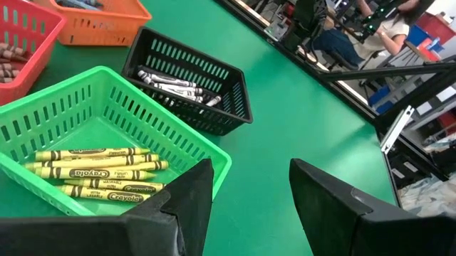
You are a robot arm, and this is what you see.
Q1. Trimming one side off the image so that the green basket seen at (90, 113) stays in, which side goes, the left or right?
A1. Right

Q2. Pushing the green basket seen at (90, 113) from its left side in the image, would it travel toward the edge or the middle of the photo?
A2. The middle

